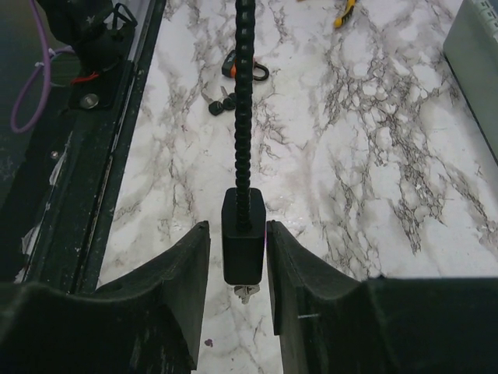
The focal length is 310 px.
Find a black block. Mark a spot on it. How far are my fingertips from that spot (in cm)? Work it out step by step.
Where the fingertips would meet: at (239, 229), depth ≈ 14.9 cm
Black block: at (243, 247), depth ≈ 12.0 cm
Forward = object depth - fingertip depth = 12.0 - 14.9 = -2.9 cm
Right of the fingertips ≈ 0.3 cm
Down from the fingertips ≈ 0.3 cm
Straight-line distance = √(forward² + right² + down²) = √((-2.9)² + 0.3² + 0.3²) = 2.9 cm
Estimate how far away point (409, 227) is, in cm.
37.4
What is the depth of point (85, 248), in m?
0.389
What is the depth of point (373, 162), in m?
0.416
